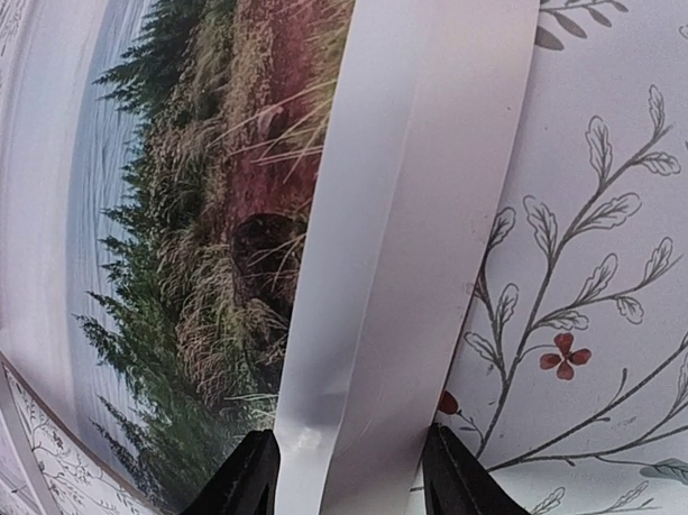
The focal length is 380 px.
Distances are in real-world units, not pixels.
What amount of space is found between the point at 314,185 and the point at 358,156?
0.014 metres

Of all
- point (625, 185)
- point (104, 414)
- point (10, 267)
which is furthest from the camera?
point (10, 267)

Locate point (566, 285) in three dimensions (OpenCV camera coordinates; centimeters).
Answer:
(5.2, 0.7, 7.9)

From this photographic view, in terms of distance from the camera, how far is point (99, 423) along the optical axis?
0.155 meters

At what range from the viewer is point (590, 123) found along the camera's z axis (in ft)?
0.237

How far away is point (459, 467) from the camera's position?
7.0 cm

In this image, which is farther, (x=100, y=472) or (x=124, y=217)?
(x=100, y=472)

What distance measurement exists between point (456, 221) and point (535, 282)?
0.024m

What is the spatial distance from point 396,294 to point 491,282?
0.023m

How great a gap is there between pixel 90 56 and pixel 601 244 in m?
0.203

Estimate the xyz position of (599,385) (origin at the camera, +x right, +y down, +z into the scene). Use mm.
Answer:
(64, 32, 77)

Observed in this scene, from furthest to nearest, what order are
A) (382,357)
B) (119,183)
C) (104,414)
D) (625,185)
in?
(104,414) > (119,183) > (382,357) > (625,185)

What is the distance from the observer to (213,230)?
0.363 feet

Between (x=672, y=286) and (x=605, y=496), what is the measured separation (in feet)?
0.205

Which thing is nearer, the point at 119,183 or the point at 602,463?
the point at 602,463

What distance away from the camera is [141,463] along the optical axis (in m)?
0.145

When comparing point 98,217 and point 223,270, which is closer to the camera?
point 223,270

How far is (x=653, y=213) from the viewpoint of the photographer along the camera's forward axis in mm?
69

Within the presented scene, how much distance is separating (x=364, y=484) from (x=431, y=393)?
38 millimetres

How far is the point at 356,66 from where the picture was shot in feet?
0.288

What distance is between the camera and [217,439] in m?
0.122

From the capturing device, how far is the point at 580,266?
0.253 feet

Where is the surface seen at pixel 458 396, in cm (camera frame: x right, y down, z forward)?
(2.9, 3.6, 9.1)
